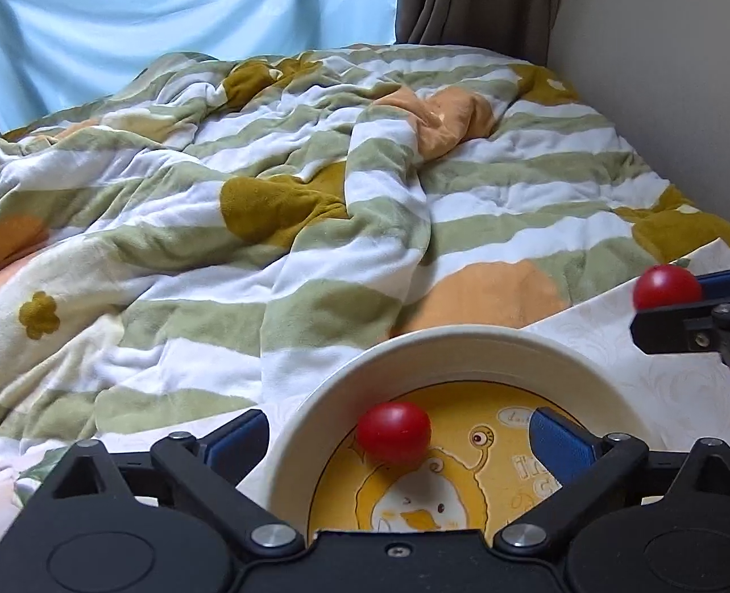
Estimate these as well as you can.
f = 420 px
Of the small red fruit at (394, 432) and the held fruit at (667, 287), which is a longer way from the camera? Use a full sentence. Comparing the held fruit at (667, 287) and the small red fruit at (394, 432), the more distant object is the small red fruit.
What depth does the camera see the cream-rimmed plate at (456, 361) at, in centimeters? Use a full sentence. The z-distance from the camera to the cream-rimmed plate at (456, 361) is 21.1 cm.
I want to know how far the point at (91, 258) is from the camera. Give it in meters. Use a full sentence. The point at (91, 258) sits 0.482 m from the camera.
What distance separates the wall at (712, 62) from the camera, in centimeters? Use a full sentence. The wall at (712, 62) appears at a camera distance of 52.9 cm.
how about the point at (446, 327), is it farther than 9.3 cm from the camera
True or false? true
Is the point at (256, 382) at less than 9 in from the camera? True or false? false
